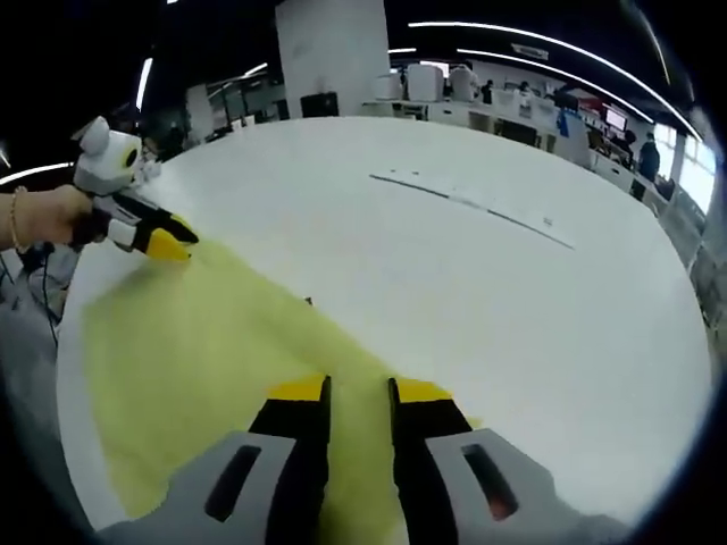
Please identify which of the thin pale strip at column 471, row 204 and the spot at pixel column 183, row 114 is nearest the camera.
The thin pale strip at column 471, row 204.
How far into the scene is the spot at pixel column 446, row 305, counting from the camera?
15.8 centimetres.
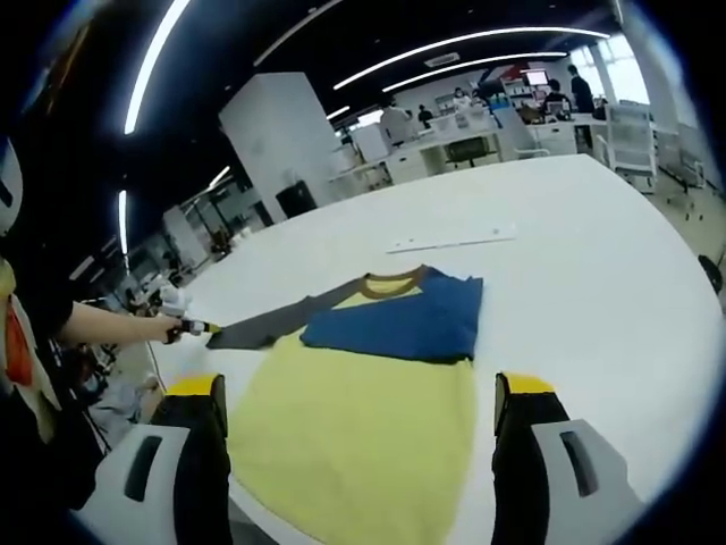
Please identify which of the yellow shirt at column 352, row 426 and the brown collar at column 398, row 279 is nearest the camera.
The yellow shirt.
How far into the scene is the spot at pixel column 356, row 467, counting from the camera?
19.4 centimetres.
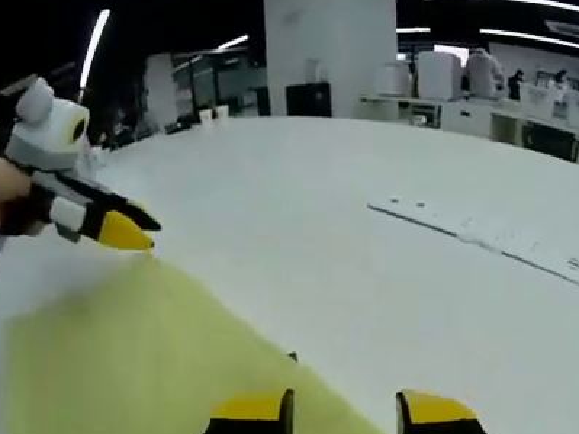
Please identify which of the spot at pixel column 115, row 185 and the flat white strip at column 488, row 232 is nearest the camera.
The flat white strip at column 488, row 232.
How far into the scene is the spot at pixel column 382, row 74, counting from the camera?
231.5 centimetres.
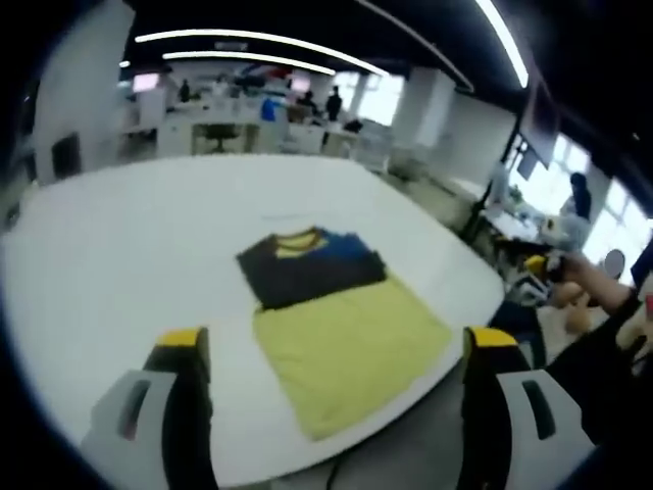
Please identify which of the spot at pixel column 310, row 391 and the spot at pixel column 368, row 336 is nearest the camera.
The spot at pixel column 310, row 391.
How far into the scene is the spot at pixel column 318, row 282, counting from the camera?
45.0 centimetres.
